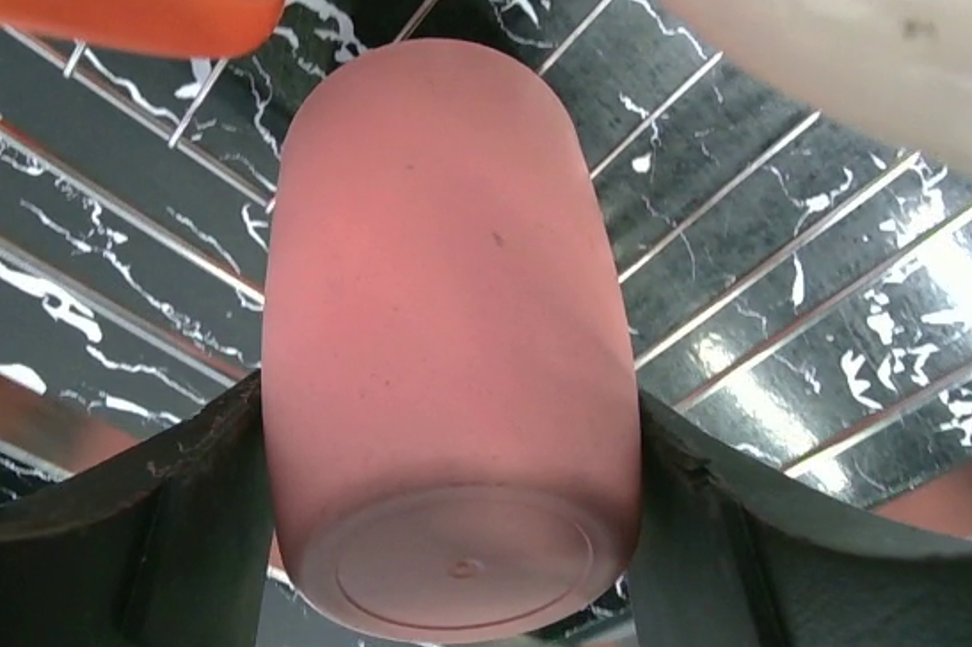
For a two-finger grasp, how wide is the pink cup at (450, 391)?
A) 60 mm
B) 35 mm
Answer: A
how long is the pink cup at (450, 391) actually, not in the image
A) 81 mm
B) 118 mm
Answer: B
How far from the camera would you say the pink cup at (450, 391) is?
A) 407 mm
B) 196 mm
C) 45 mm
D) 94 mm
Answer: D
